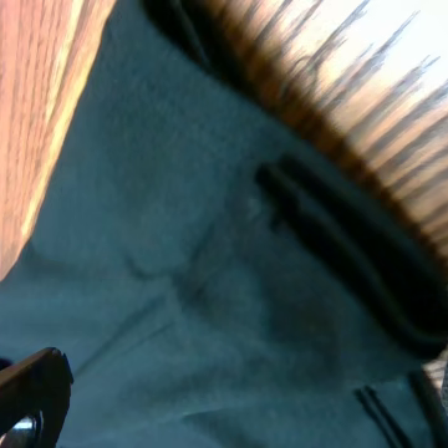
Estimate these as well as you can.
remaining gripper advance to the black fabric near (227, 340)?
3.2 centimetres.
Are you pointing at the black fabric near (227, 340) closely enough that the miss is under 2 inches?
yes
